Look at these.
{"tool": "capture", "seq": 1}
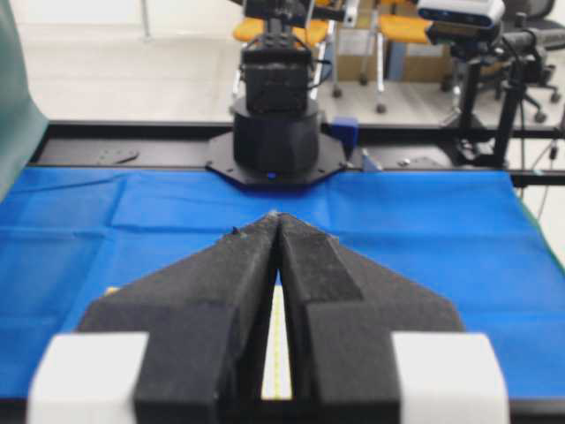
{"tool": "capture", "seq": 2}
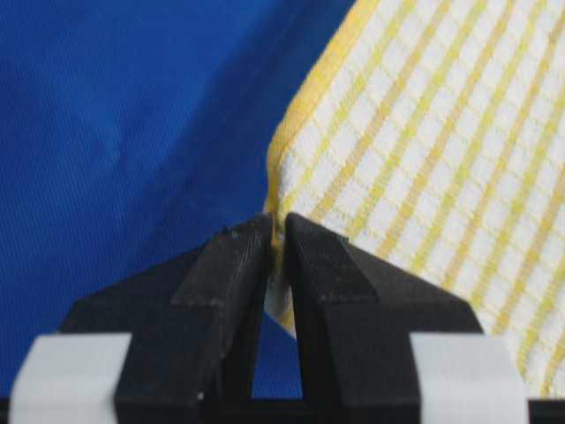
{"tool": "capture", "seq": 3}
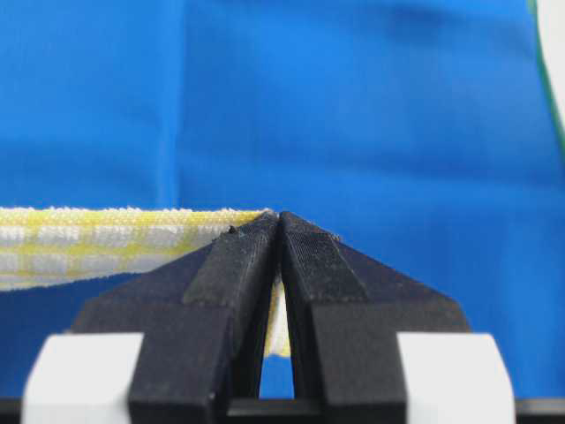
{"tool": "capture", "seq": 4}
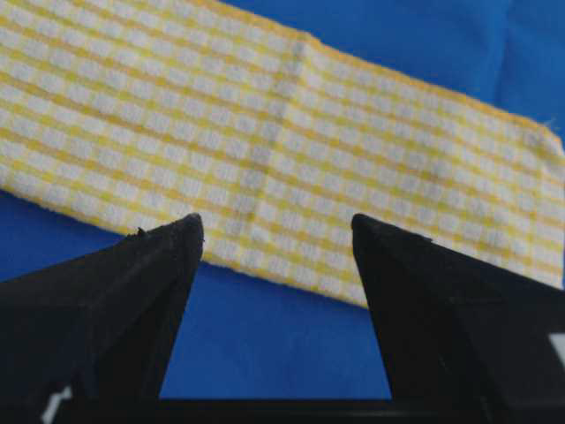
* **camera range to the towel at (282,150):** 0.289 m
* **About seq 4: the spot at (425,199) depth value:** 0.299 m
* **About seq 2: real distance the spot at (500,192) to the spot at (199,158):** 0.119 m
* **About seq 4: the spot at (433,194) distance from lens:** 0.300 m
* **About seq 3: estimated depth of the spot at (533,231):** 0.336 m
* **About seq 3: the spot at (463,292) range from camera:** 0.307 m
